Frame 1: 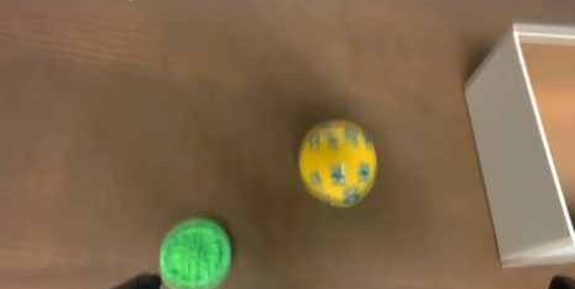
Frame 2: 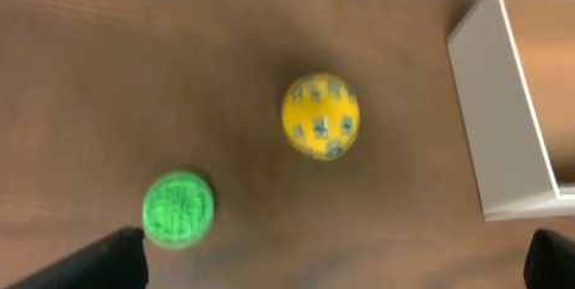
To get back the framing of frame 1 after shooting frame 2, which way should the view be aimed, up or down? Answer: up
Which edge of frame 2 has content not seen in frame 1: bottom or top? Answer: bottom
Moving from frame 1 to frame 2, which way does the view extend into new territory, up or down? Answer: down
